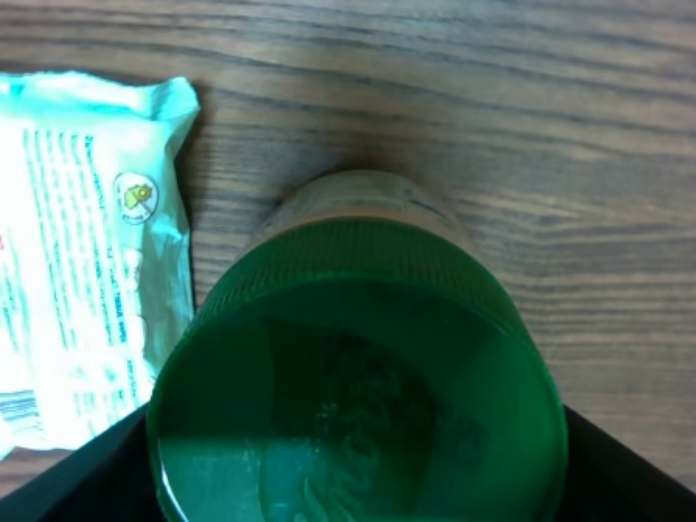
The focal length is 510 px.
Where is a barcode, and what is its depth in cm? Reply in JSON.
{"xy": [16, 404], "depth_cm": 14.9}
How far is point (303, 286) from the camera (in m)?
0.063
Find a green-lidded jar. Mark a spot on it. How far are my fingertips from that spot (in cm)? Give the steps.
Where the fingertips would meet: at (361, 425), depth ≈ 9.5 cm
Green-lidded jar: at (358, 406), depth ≈ 6.8 cm
Forward = object depth - fingertip depth = 6.8 - 9.5 = -2.7 cm
Right of the fingertips ≈ 0.0 cm
Down from the fingertips ≈ -1.3 cm
Distance = √(forward² + right² + down²) = √((-2.7)² + 0.0² + (-1.3)²) = 3.0 cm
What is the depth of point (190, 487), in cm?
7.0
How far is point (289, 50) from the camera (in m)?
0.139
